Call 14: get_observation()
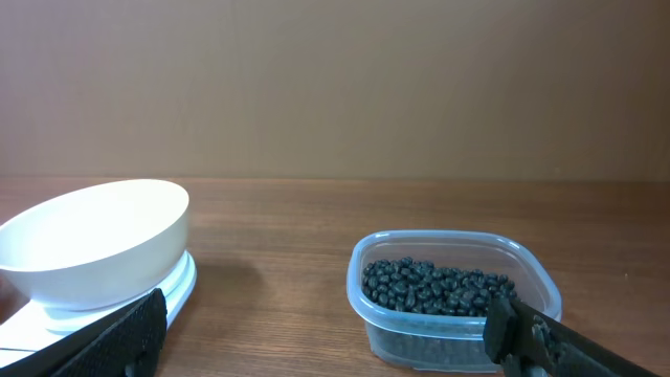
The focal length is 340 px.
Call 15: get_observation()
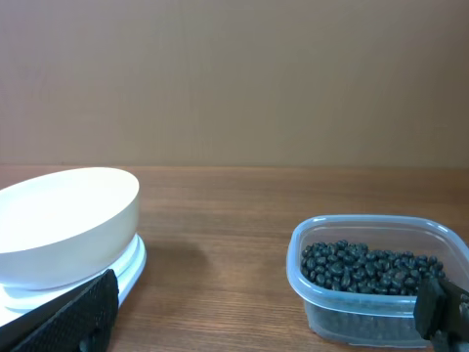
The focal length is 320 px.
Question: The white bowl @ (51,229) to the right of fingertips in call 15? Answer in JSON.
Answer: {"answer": false}

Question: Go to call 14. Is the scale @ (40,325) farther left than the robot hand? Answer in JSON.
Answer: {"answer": true}

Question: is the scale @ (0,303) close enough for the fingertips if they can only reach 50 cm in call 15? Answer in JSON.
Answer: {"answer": true}

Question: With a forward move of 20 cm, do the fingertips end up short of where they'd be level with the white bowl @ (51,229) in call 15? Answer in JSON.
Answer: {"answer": true}

